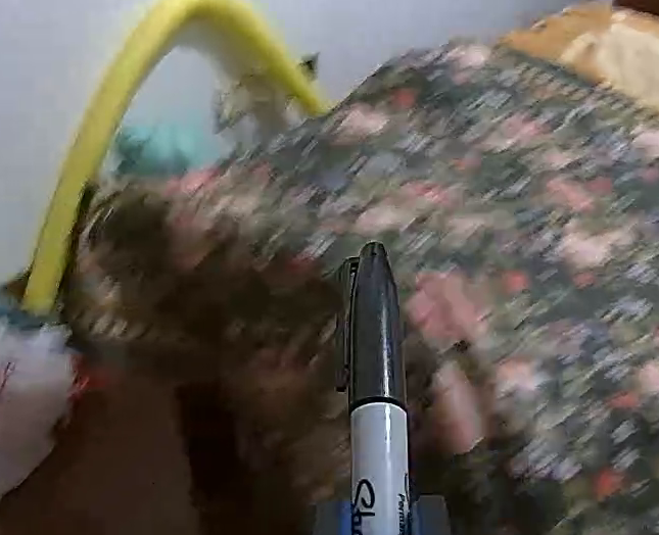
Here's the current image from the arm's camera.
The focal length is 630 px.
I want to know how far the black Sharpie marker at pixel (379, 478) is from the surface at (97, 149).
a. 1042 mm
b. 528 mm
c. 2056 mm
a

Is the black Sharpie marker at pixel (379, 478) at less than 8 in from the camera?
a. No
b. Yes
b

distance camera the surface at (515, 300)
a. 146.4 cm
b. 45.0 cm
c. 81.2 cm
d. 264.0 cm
b

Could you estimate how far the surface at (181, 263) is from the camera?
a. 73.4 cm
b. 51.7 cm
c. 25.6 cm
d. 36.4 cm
b

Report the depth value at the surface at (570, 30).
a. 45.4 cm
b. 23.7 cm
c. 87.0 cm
c

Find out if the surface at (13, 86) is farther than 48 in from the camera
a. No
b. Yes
a

